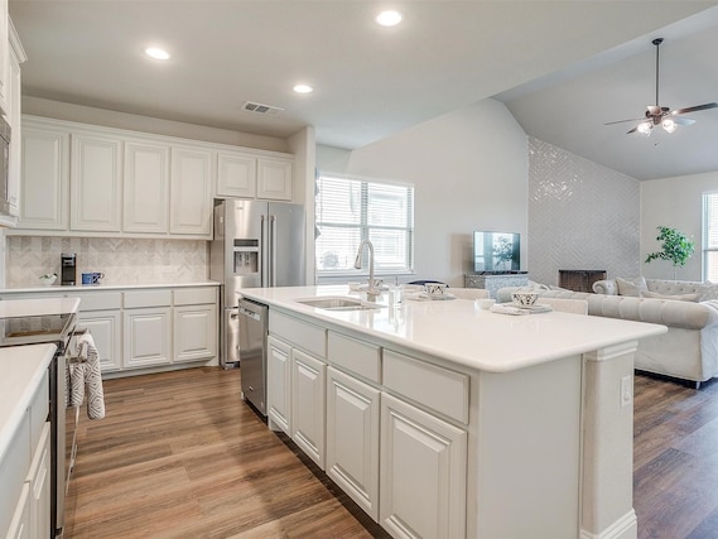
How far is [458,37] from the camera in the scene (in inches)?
109

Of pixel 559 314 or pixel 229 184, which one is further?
pixel 229 184

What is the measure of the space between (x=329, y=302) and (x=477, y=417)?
5.66ft

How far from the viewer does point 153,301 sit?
408 centimetres

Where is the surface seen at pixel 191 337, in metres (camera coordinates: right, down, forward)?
(-1.72, 0.70, 4.31)

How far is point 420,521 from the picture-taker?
1478 mm

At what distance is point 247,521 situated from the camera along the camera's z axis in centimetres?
190

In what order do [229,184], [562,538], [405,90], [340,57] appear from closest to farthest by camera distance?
[562,538] → [340,57] → [405,90] → [229,184]

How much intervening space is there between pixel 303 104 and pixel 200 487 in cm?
334

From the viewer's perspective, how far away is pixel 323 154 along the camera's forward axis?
18.7 ft

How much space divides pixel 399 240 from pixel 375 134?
1980mm

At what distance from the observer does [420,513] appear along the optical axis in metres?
1.48

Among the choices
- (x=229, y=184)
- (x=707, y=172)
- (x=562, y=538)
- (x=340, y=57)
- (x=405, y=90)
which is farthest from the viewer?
(x=707, y=172)

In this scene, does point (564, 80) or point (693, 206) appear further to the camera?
point (693, 206)

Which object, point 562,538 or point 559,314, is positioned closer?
point 562,538

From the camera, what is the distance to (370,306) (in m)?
2.42

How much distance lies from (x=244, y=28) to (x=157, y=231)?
93.6 inches

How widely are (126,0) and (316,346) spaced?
2258 mm

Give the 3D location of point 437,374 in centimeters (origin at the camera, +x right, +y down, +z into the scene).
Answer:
(26, 35, 142)

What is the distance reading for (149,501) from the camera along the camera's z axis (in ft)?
6.78

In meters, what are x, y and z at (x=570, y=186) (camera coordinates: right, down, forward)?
(4.23, -1.66, 8.32)

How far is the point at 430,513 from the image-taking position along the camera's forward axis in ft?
4.72

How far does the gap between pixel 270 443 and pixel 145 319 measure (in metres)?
2.13
